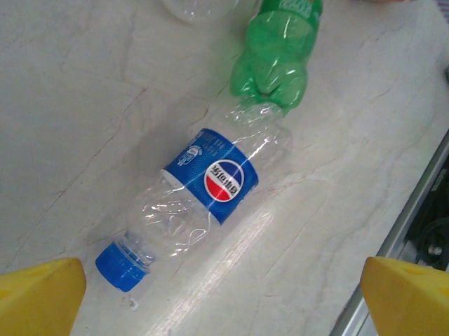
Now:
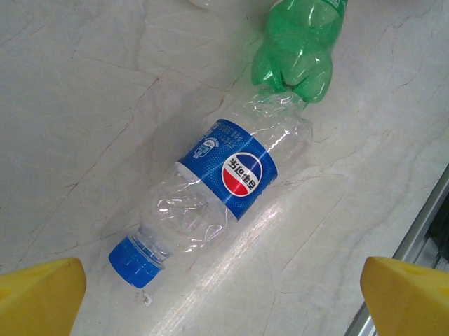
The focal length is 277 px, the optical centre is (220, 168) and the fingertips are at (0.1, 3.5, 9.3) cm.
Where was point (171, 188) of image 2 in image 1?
[156, 194]
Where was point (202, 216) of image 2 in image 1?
[186, 221]
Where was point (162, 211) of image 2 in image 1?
[148, 216]
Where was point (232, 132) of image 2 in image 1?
[215, 141]
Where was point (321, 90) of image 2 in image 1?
[296, 97]
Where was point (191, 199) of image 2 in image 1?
[176, 205]
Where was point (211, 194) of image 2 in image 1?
[195, 200]
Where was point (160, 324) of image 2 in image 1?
[146, 328]
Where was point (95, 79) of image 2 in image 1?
[84, 90]
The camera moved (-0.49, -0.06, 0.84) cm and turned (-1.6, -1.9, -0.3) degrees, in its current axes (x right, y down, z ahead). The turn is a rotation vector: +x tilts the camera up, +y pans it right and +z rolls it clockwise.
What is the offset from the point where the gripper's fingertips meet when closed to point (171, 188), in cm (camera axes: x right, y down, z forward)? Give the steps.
Match in image 1: (156, 194)
Lens distortion: small
With the camera's turn undone = (156, 194) rotated by (1.6, 1.9, 0.3) degrees = (166, 186)
Parallax in x = 166 − 171 = -5 px, too small to triangulate
Depth ≈ 16.1 cm
Right of the camera = (x − centre x) × depth ÷ focal length = (171 − 220) × 16.1 ÷ 277 = -2.8 cm
Down from the camera = (y − centre y) × depth ÷ focal length = (188 − 168) × 16.1 ÷ 277 = 1.2 cm
Offset = (right, down, depth) − fingertips = (-2.8, 1.2, 16.1) − (0.1, 3.5, 9.3) = (-2.9, -2.3, 6.8) cm
Would the fingertips close on that exact spot? no
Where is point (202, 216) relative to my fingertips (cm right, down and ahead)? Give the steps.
Match in image 1: (186, 221)
Lens distortion: small
With the camera's turn undone = (186, 221) rotated by (1.6, 1.9, 0.3) degrees = (195, 213)
Parallax in x = 195 − 202 = -7 px, too small to triangulate
Depth ≈ 16.2 cm
Right of the camera = (x − centre x) × depth ÷ focal length = (202 − 220) × 16.2 ÷ 277 = -1.1 cm
Down from the camera = (y − centre y) × depth ÷ focal length = (216 − 168) × 16.2 ÷ 277 = 2.8 cm
Offset = (right, down, depth) − fingertips = (-1.1, 2.8, 16.2) − (0.1, 3.5, 9.3) = (-1.2, -0.7, 6.9) cm
Would the fingertips close on that exact spot? no
